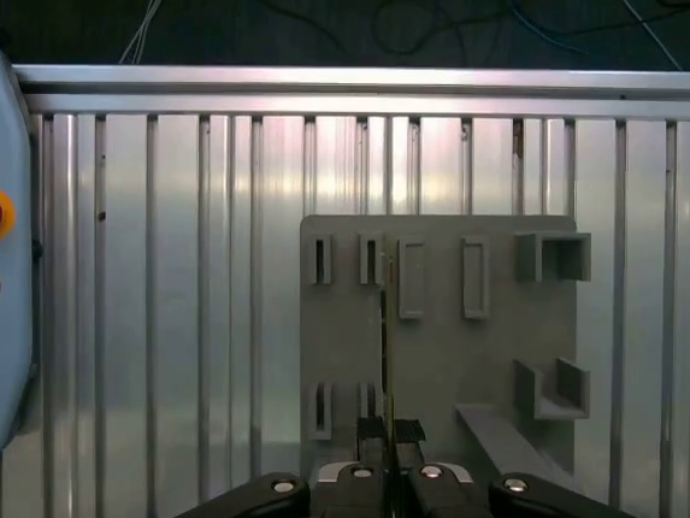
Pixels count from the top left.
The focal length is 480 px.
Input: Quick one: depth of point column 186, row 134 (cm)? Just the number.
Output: 36.3
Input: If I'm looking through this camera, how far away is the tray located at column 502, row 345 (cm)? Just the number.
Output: 35.3
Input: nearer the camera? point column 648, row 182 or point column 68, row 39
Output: point column 648, row 182
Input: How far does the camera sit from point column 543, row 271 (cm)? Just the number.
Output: 35.3
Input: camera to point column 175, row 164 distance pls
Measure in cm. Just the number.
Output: 36.3
